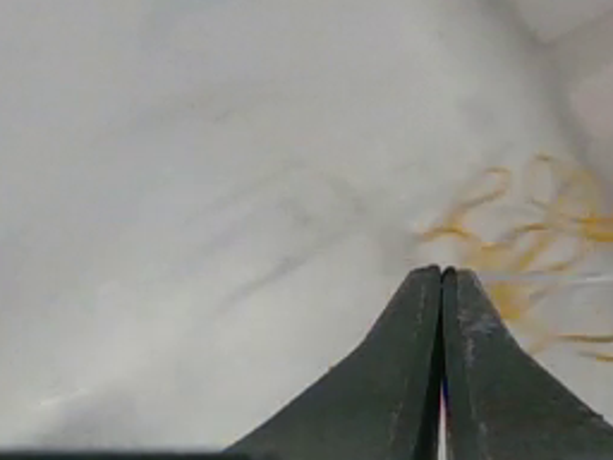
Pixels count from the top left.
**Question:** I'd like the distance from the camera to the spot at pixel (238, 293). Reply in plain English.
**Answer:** The spot at pixel (238, 293) is at a depth of 25.3 centimetres.

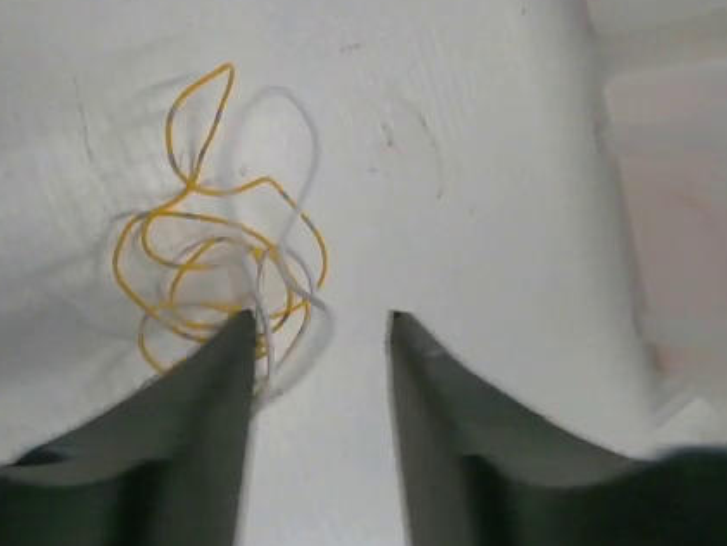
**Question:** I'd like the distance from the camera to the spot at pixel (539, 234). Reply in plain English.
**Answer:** The spot at pixel (539, 234) is at a depth of 28.6 centimetres.

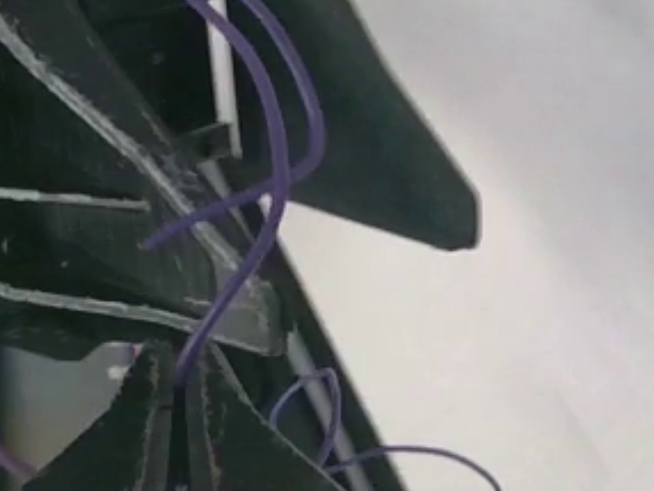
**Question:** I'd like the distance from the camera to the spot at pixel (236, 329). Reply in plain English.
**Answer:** The spot at pixel (236, 329) is at a depth of 15.6 centimetres.

